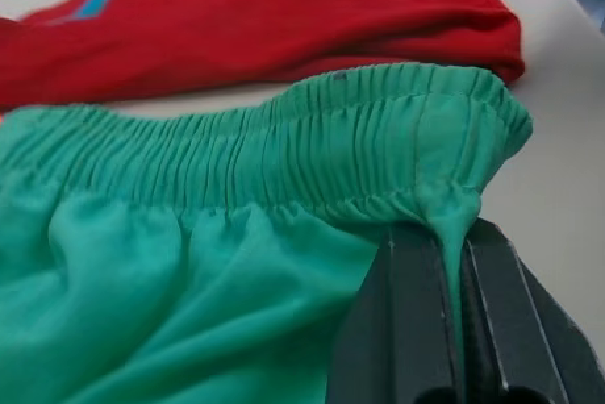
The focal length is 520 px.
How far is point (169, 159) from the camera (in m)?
0.129
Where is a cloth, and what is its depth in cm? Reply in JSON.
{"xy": [162, 271], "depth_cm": 10.4}
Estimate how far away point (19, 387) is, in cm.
8.5
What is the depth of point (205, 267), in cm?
10.6
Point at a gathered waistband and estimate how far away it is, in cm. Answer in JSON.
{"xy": [379, 132], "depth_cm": 10.4}
